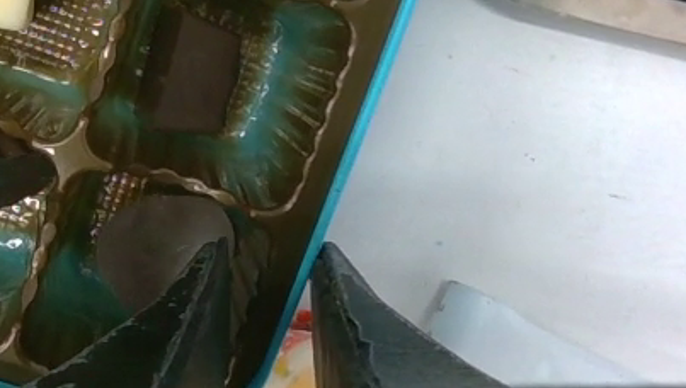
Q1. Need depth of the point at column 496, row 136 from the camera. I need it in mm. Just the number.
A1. 208

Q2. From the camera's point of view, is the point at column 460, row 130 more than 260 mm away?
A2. No.

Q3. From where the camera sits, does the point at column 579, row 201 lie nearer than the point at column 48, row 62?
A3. No.

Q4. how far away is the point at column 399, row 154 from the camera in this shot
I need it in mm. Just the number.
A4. 202

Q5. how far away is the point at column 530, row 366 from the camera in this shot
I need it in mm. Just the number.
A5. 225

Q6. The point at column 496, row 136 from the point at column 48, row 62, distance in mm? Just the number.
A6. 119

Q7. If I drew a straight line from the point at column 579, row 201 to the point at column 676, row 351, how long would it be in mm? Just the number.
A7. 63

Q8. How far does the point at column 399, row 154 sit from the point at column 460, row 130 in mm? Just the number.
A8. 18

